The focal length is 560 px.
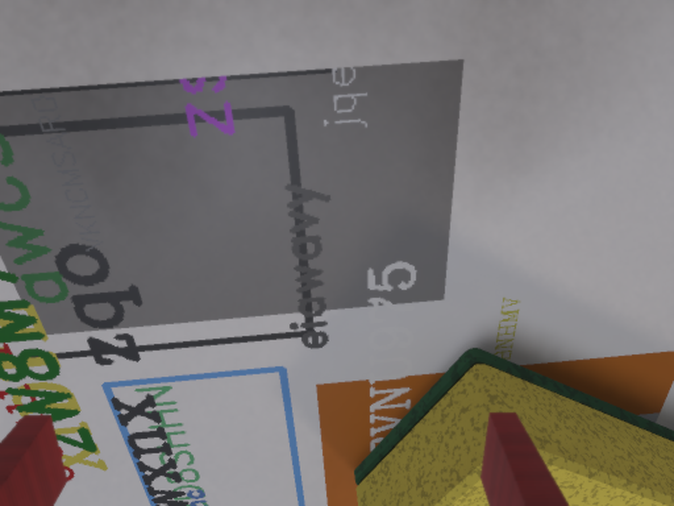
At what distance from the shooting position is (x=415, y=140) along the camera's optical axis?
13.5 centimetres

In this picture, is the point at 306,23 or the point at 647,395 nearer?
the point at 306,23

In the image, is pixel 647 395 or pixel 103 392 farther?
pixel 647 395

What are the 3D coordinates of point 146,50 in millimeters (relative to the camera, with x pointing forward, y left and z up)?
(118, 40, 43)

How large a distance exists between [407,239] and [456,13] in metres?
0.057

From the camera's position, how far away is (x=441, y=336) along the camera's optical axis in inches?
6.78

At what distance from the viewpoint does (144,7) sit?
0.113 metres

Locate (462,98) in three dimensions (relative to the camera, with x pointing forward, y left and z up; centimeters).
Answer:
(13.0, -2.9, 3.6)

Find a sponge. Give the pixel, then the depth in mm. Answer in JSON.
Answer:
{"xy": [557, 421], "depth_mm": 166}

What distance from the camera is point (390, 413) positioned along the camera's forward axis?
0.190m

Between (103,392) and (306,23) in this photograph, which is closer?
(306,23)

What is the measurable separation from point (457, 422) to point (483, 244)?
0.177 ft

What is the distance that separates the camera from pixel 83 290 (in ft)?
0.496

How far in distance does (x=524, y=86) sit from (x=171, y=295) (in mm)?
106

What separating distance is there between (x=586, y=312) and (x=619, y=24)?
3.36 inches

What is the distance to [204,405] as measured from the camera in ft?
0.592

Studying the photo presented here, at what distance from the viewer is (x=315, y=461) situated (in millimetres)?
202

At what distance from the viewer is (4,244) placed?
14.1 centimetres
